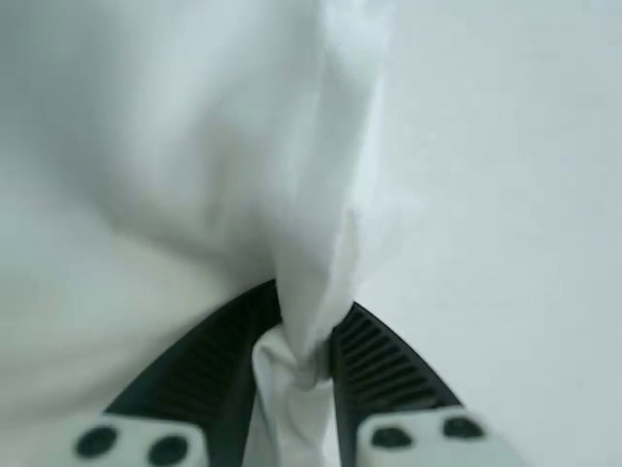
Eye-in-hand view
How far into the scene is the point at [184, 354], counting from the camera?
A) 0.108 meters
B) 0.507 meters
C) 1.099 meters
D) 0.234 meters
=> A)
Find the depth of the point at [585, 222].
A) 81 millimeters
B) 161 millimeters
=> B)
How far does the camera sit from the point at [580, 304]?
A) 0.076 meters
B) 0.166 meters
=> B)
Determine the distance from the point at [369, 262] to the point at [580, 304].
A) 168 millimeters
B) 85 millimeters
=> B)
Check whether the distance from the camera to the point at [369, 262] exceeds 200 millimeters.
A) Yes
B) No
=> B)
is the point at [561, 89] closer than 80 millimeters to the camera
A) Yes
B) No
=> B)
